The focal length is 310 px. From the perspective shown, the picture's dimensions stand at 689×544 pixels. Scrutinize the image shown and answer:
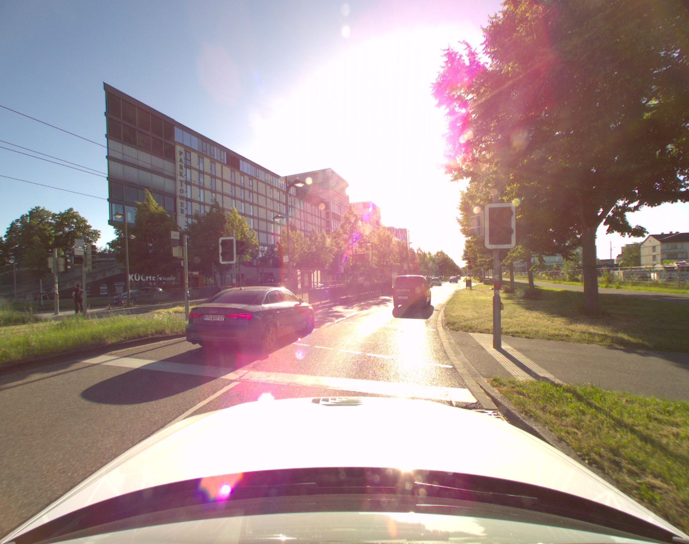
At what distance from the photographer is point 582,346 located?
277 inches

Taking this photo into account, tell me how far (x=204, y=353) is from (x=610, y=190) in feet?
40.9

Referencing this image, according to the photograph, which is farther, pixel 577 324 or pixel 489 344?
pixel 577 324

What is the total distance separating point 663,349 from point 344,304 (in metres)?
14.2

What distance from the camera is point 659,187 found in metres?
10.3

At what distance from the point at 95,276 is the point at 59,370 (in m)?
45.0

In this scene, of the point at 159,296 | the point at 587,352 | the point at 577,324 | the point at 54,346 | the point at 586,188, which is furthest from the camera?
the point at 159,296

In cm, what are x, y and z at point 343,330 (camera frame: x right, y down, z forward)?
(-6, 177, 937)

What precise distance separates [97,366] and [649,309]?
18.3 meters

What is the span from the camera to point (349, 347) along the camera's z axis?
7.02 m

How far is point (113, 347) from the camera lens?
21.3 feet

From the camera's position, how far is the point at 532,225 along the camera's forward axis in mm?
15333

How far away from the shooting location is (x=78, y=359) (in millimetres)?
5578

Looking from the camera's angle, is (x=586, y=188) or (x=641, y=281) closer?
(x=586, y=188)

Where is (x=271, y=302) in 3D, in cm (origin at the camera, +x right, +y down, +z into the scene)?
(-171, 72, 713)

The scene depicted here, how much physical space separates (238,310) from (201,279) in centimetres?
5483

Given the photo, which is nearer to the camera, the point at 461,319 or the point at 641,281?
the point at 461,319

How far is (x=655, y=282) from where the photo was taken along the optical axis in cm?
2690

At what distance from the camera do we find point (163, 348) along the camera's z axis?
6708 millimetres

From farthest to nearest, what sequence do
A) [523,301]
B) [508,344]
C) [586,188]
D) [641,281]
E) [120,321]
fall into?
1. [641,281]
2. [523,301]
3. [586,188]
4. [120,321]
5. [508,344]

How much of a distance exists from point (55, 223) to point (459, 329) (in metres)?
79.4

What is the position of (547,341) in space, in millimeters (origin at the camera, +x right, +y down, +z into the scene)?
(4873, 1656, 7619)

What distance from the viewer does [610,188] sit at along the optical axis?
1001cm
